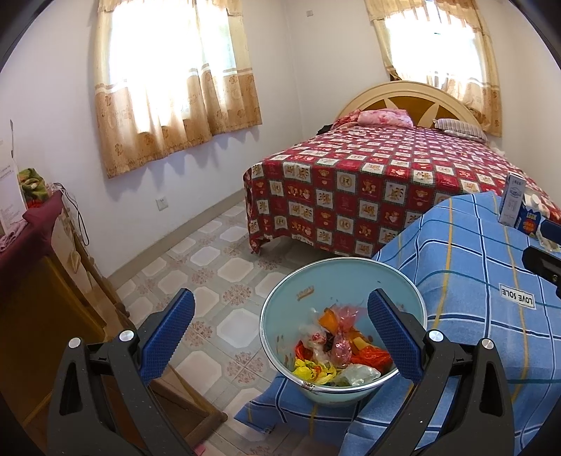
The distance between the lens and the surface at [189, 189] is 1.63 meters.
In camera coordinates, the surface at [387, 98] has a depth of 1.98 meters.
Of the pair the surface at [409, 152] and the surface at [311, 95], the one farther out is the surface at [311, 95].
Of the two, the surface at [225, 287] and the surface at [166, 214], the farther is the surface at [166, 214].
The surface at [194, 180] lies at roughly 1.65 meters from the camera.
